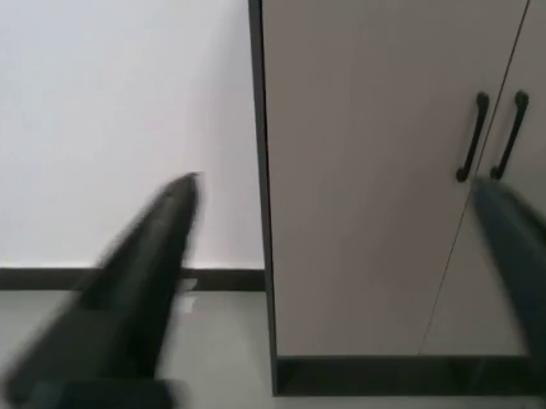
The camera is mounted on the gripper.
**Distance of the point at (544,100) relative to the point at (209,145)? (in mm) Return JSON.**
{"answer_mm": 441}

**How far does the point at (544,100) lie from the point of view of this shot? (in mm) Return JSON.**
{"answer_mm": 346}

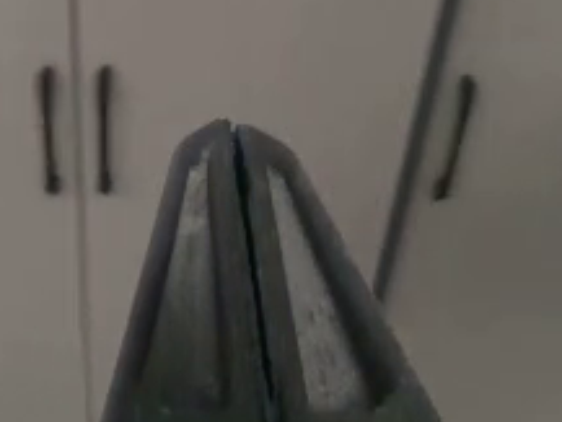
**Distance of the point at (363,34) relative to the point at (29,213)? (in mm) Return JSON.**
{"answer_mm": 240}

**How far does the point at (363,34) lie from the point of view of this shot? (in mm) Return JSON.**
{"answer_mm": 496}

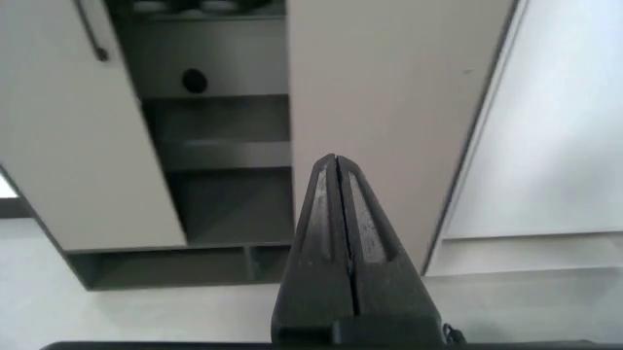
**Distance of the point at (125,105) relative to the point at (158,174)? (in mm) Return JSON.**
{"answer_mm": 101}

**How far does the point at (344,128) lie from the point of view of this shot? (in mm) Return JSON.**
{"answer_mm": 399}

